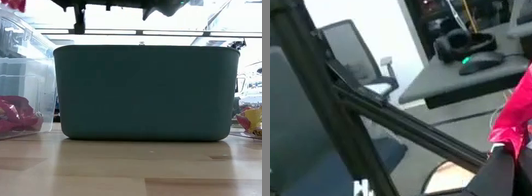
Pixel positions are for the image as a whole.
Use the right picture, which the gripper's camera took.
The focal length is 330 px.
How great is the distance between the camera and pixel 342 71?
0.412 m

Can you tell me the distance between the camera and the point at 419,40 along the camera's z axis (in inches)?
135.10

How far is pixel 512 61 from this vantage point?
819mm

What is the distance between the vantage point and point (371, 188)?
0.453 metres

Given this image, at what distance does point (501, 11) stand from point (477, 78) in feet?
8.214

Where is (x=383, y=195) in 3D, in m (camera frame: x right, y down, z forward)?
(-0.021, 0.129, 0.458)

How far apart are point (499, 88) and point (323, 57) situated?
510 millimetres

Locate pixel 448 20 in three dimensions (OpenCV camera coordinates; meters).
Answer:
(0.466, -0.757, 3.283)

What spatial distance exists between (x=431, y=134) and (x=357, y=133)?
0.302ft

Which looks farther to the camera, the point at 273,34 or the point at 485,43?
the point at 485,43

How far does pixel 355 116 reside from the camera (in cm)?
42.4

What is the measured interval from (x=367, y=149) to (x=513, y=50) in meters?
0.596

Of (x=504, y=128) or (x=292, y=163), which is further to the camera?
(x=292, y=163)

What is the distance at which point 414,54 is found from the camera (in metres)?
3.440

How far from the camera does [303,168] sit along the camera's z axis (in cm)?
172.0

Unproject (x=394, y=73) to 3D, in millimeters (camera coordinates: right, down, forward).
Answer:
(-44, -244, 3426)

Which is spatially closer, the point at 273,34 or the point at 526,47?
the point at 273,34

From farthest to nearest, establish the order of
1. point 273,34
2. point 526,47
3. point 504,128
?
point 526,47 > point 273,34 > point 504,128

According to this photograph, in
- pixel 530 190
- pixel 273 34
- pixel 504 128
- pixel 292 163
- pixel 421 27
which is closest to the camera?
pixel 530 190

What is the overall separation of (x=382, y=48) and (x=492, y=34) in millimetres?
2332

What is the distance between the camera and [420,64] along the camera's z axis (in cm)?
346.8

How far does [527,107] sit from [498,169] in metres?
0.030

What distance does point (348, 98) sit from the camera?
16.04 inches
